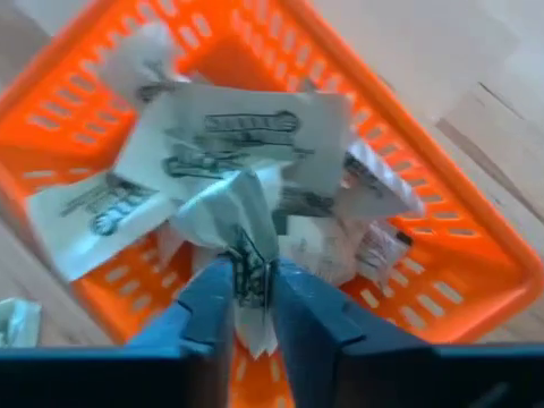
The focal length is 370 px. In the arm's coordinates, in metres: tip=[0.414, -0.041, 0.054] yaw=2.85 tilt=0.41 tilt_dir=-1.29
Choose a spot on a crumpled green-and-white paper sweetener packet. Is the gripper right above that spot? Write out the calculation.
Crumpled green-and-white paper sweetener packet: pixel (243, 231)
Spot straight below the gripper: (260, 261)
Offset right in the image: about -0.006 m
Offset up in the image: about 0.010 m
Image right, in the arm's axes = (cos(yaw), sin(yaw)) = (cos(2.85), sin(2.85)) = (-0.958, 0.287)
Image up, in the arm's axes = (-sin(yaw), cos(yaw)) = (-0.287, -0.958)
Move = offset right * image right + offset up * image up = -0.006 * (-0.958, 0.287) + 0.010 * (-0.287, -0.958) = (0.003, -0.011) m
Goal = tip + move = (0.414, -0.041) + (0.003, -0.011) = (0.417, -0.052) m
Length of the move = sqrt(0.003^2 + (-0.011)^2) = 0.011 m
Lined up (within 0.02 m)? 0.011 < 0.02, so yes
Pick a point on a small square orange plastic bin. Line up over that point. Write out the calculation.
Small square orange plastic bin: pixel (23, 113)
Spot straight below the gripper: (260, 261)
Offset right in the image: about -0.084 m
Offset up in the image: about 0.051 m
Image right, in the arm's axes = (cos(yaw), sin(yaw)) = (cos(2.85), sin(2.85)) = (-0.958, 0.287)
Image up, in the arm's axes = (-sin(yaw), cos(yaw)) = (-0.287, -0.958)
Move = offset right * image right + offset up * image up = -0.084 * (-0.958, 0.287) + 0.051 * (-0.287, -0.958) = (0.066, -0.073) m
Goal = tip + move = (0.414, -0.041) + (0.066, -0.073) = (0.480, -0.114) m
Length of the move = sqrt(0.066^2 + (-0.073)^2) = 0.098 m
Lined up already (within 0.02 m)? 0.098 >= 0.02, so no
